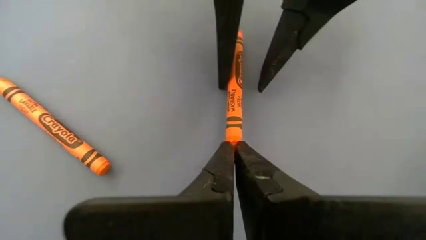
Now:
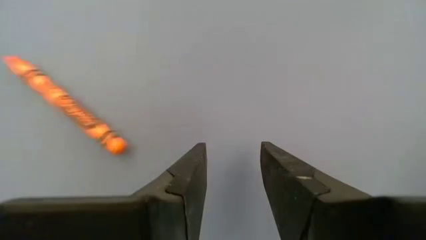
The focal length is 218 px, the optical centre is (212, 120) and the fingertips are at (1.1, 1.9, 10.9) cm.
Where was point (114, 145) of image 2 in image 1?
[97, 165]
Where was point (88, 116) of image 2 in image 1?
[71, 135]
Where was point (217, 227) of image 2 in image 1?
out of view
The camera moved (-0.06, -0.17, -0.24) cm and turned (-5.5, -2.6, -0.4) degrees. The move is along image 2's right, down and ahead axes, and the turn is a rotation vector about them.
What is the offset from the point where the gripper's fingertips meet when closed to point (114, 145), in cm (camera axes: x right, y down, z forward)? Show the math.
Same point in image 1: (97, 165)
Lens distortion: small
Without the rotation = (97, 165) rotated by (5.5, 2.6, 0.4) degrees = (111, 142)
Disparity in x = 111 - 114 = -3 px, too small to triangulate
Depth ≈ 11.7 cm
Right of the camera = (x - centre x) * depth / focal length = (114 - 212) * 11.7 / 218 = -5.3 cm
Down from the camera = (y - centre y) * depth / focal length = (145 - 120) * 11.7 / 218 = 1.3 cm
From the fingertips = (right, down, depth) - fingertips = (-5.3, 1.3, 11.7) - (1.1, 1.9, 10.9) = (-6.4, -0.6, 0.8) cm
Between the fingers? no
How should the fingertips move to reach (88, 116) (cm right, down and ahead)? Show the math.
Same point in image 1: (71, 135)
Lens distortion: small
Without the rotation = (71, 135) rotated by (5.5, 2.6, 0.4) degrees = (85, 113)
Disparity in x = 85 - 88 = -3 px, too small to triangulate
Depth ≈ 12.1 cm
Right of the camera = (x - centre x) * depth / focal length = (88 - 212) * 12.1 / 218 = -6.9 cm
Down from the camera = (y - centre y) * depth / focal length = (116 - 120) * 12.1 / 218 = -0.2 cm
From the fingertips = (right, down, depth) - fingertips = (-6.9, -0.2, 12.1) - (1.1, 1.9, 10.9) = (-8.0, -2.1, 1.2) cm
Between the fingers? no
